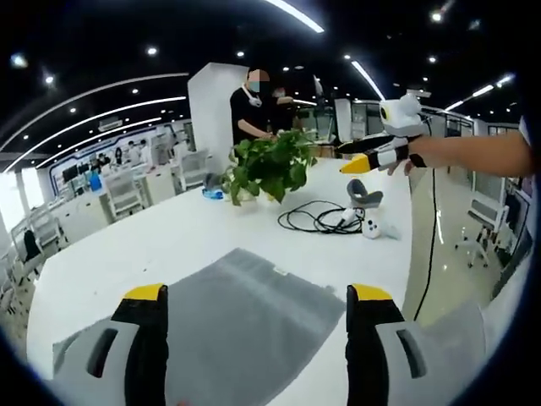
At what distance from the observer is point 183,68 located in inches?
106.11

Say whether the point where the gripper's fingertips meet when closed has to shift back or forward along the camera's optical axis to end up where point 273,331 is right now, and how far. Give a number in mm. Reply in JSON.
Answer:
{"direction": "forward", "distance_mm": 142}

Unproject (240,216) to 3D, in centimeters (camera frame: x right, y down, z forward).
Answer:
(-9.8, 3.9, 71.1)

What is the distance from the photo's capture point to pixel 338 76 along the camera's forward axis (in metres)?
3.747

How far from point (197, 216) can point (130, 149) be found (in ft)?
19.783

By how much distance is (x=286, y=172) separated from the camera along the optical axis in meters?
0.622

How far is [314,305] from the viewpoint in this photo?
1.009ft

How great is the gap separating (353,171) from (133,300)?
30.5 centimetres

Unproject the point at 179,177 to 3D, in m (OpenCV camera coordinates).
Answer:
(-1.358, -0.463, 2.606)

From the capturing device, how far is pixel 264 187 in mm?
644

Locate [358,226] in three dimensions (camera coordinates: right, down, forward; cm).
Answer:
(31.0, 6.6, 53.5)

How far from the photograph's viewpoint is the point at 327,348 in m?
0.216

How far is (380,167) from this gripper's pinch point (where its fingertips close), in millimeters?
250

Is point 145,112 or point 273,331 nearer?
point 273,331

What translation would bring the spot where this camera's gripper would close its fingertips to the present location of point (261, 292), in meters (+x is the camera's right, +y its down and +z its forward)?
(-0.005, 0.135, 0.234)

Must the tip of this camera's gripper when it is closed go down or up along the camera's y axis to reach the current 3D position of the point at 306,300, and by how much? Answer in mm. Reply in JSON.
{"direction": "down", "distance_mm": 141}

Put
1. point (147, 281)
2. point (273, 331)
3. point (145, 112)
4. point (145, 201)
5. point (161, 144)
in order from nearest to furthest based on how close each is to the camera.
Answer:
point (273, 331)
point (147, 281)
point (145, 201)
point (161, 144)
point (145, 112)

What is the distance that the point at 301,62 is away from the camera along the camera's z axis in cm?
317.4

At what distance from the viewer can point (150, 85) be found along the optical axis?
3.028 m

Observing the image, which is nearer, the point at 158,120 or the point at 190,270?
the point at 190,270

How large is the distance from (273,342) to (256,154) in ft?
1.883

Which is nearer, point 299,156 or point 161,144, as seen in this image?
point 299,156

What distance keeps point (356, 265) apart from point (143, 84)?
496.9 centimetres

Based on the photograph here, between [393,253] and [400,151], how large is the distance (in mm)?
314

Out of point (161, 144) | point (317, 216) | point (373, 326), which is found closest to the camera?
point (373, 326)

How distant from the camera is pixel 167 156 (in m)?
3.009

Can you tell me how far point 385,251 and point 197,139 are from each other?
4.068m
